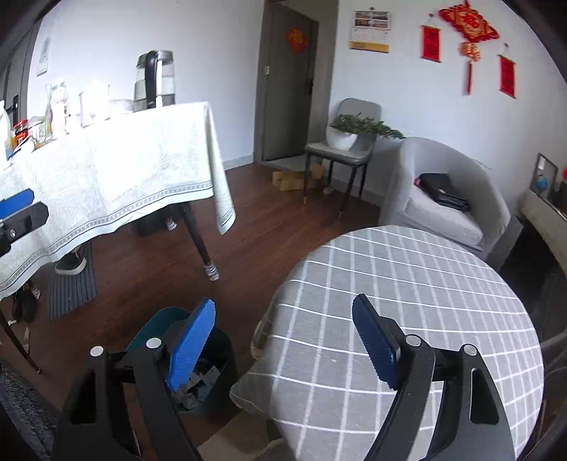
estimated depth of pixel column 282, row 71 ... 194.9 centimetres
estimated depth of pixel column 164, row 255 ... 103.8 centimetres
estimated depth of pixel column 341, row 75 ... 136.0 centimetres
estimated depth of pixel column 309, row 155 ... 144.2 centimetres
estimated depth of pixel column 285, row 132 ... 249.4 centimetres
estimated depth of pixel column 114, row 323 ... 66.0 centimetres
